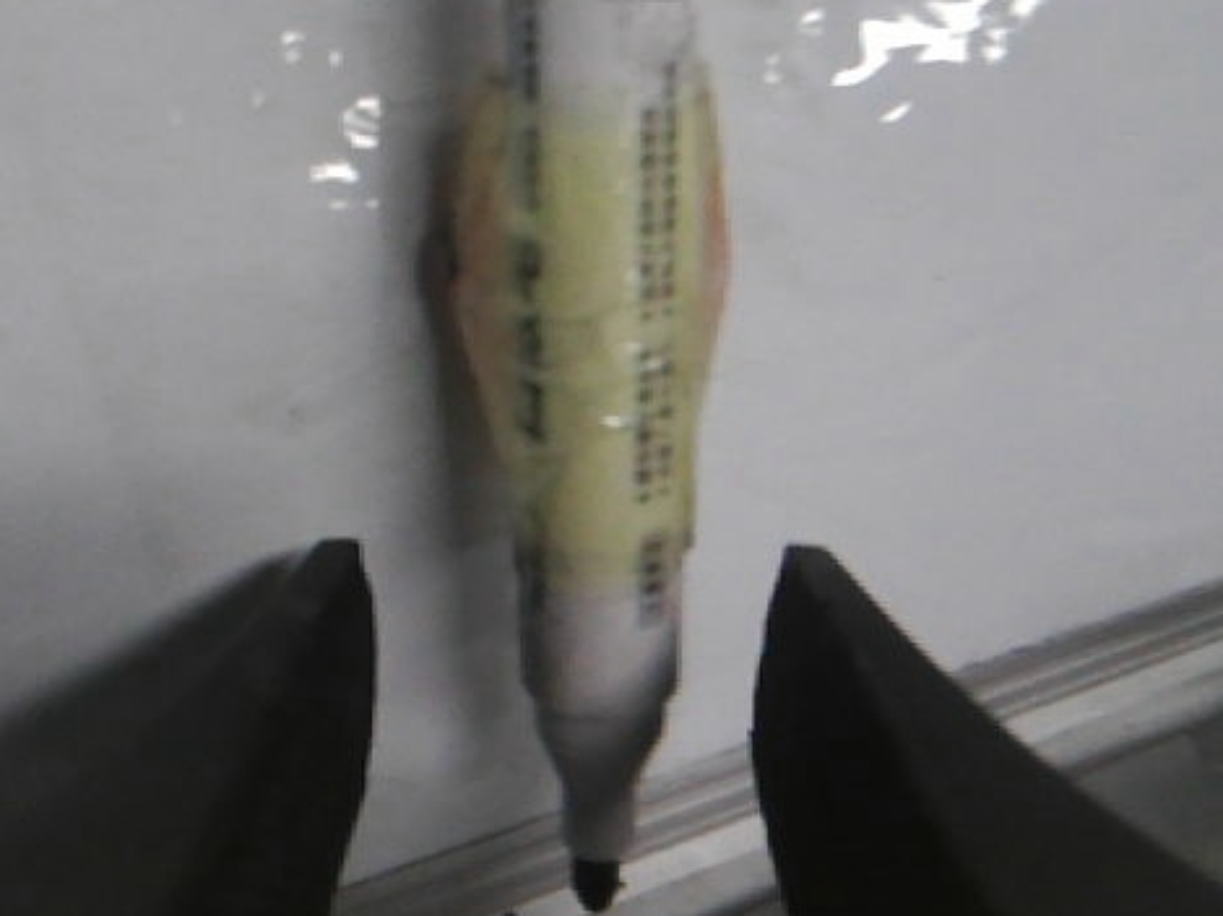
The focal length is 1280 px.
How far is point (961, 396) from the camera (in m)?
0.179
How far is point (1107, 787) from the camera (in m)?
0.194
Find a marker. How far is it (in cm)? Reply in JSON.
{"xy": [591, 376], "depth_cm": 12.4}
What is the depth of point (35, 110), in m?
0.121
